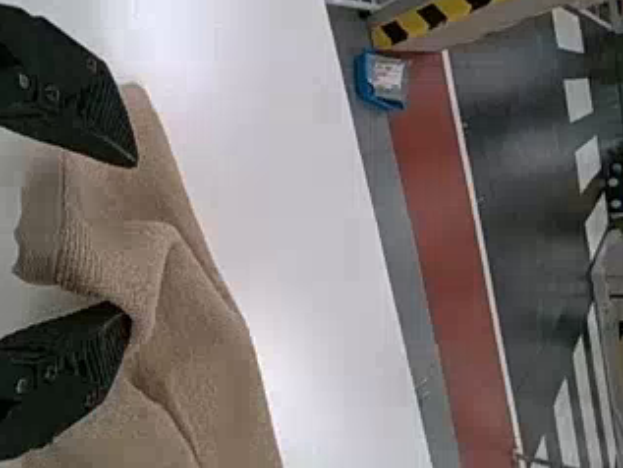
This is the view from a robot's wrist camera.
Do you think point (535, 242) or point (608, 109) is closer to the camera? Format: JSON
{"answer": "point (535, 242)"}

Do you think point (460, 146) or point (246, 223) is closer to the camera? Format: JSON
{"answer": "point (246, 223)"}

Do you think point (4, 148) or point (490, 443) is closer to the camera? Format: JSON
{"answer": "point (4, 148)"}

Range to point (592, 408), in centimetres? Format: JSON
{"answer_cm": 506}

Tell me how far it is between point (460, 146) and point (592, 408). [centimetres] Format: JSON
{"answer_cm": 410}

